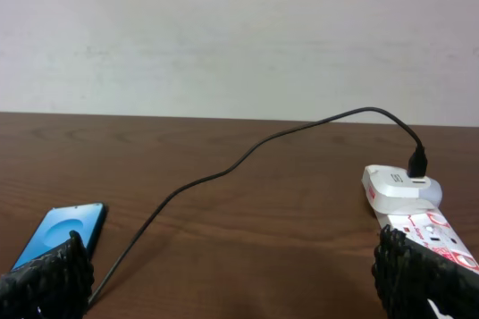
### Could you tell me how far to the left or right the phone seen at 79,218 is from the fingers?
[a] right: 18.4 centimeters [b] left: 18.4 centimeters
[b] left: 18.4 centimeters

### Along the approach axis, how far is the phone seen at 79,218 ahead of the jaws?
[a] 63.1 centimeters [b] 106.5 centimeters [c] 22.2 centimeters [d] 37.4 centimeters
[c] 22.2 centimeters

